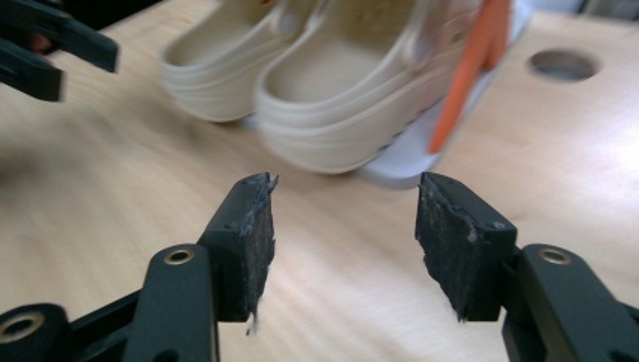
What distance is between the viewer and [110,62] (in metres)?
0.25

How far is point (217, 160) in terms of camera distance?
0.26 m

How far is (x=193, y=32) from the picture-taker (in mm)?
277

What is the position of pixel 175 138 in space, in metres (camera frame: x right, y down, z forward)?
(-0.128, -0.038, 0.292)

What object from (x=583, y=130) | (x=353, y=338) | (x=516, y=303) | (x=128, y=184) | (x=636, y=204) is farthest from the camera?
(x=128, y=184)

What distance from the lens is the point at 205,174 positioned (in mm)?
255

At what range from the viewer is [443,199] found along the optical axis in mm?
86

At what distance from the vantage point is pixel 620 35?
0.934 ft

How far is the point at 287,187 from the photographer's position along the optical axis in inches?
9.15

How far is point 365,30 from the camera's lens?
0.26 metres

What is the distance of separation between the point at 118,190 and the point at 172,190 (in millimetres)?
49

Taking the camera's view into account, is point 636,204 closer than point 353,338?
No

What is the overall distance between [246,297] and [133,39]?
1.641 ft

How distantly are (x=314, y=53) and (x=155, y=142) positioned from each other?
163mm

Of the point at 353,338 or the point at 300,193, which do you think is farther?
the point at 300,193

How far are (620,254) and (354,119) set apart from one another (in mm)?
154

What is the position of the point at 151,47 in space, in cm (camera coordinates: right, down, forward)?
(-21.9, -17.4, 42.5)
